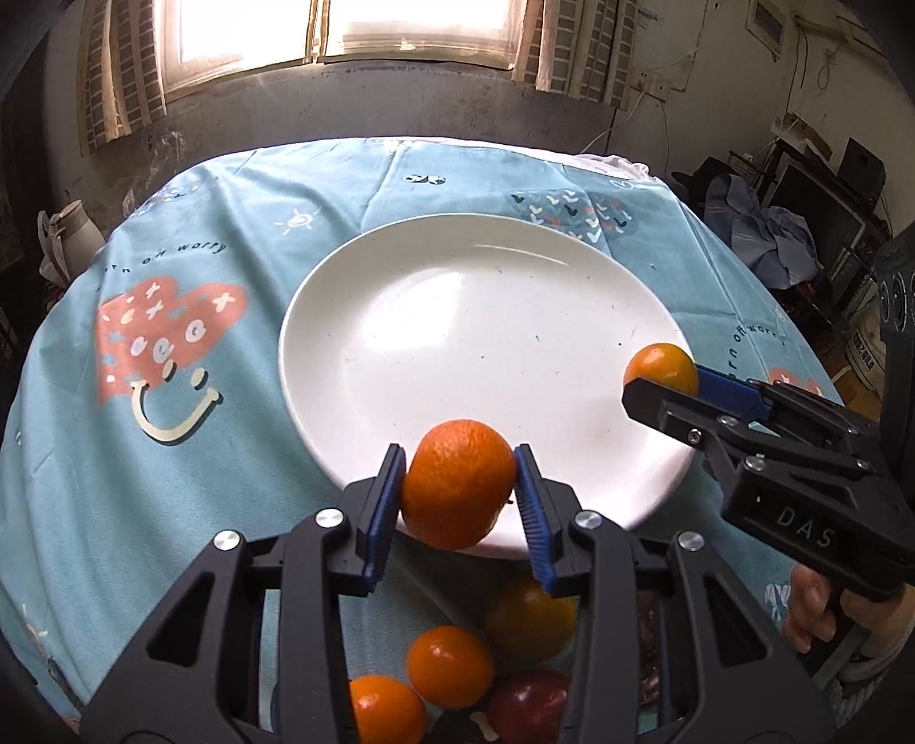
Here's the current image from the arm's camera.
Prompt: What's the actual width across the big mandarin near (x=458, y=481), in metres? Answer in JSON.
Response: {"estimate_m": 0.031}

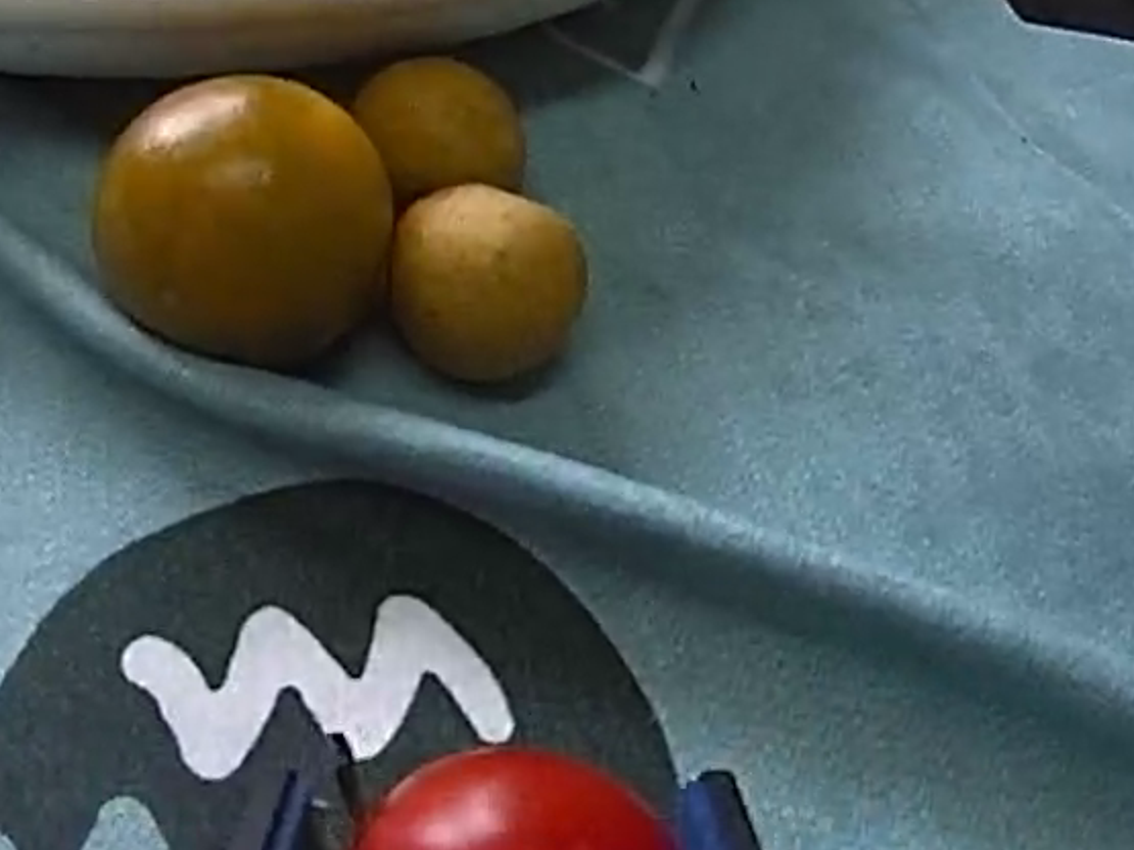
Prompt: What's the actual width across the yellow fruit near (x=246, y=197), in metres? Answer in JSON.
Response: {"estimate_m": 0.037}

